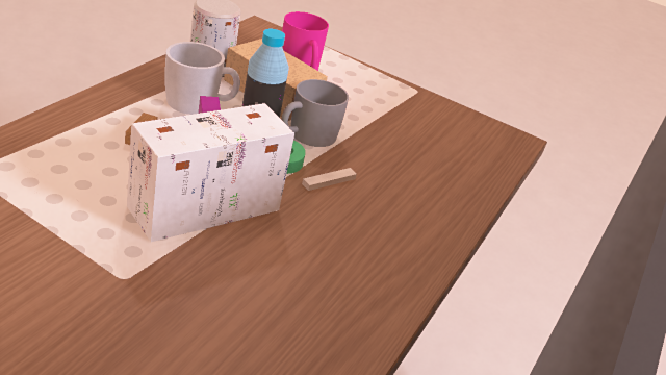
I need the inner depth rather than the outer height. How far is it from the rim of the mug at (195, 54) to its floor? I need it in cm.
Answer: 7 cm
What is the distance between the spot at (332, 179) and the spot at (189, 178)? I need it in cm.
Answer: 25 cm
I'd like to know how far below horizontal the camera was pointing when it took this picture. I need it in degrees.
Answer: 34°
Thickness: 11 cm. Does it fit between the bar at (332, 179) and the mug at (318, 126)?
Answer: no
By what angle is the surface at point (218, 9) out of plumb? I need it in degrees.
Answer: 88°
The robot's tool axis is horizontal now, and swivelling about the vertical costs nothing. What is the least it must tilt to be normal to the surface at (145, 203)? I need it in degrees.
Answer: 0°
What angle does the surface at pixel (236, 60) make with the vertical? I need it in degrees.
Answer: 1°
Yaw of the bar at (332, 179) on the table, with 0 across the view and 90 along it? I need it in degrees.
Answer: 35°
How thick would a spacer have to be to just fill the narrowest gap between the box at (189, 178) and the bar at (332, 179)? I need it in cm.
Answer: 6 cm
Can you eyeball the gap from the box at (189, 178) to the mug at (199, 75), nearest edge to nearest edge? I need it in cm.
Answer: 16 cm
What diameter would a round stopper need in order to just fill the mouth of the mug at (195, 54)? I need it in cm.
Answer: 8 cm
